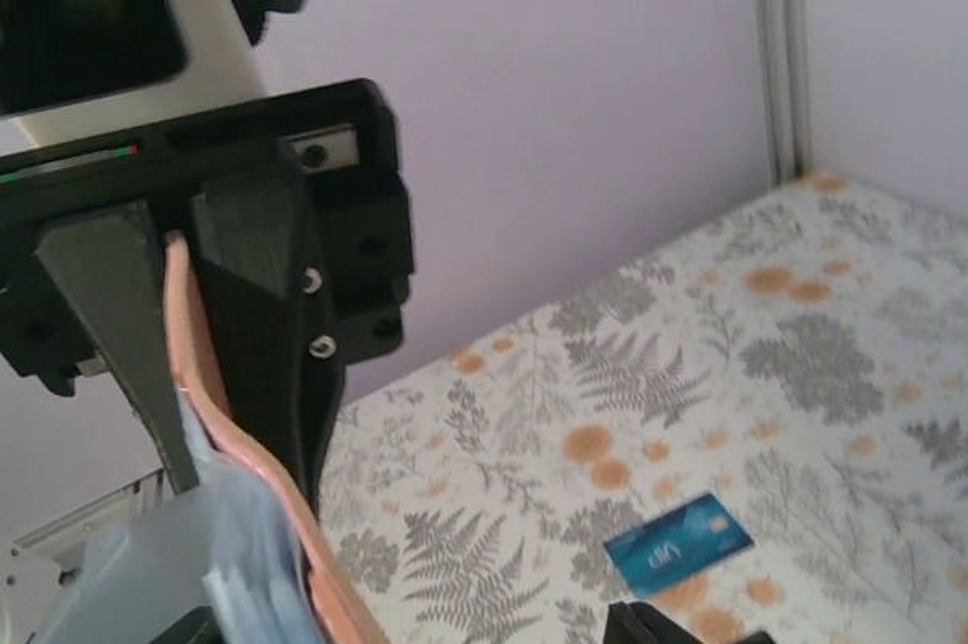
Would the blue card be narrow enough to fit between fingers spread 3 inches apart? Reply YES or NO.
YES
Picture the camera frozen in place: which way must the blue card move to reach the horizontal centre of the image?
left
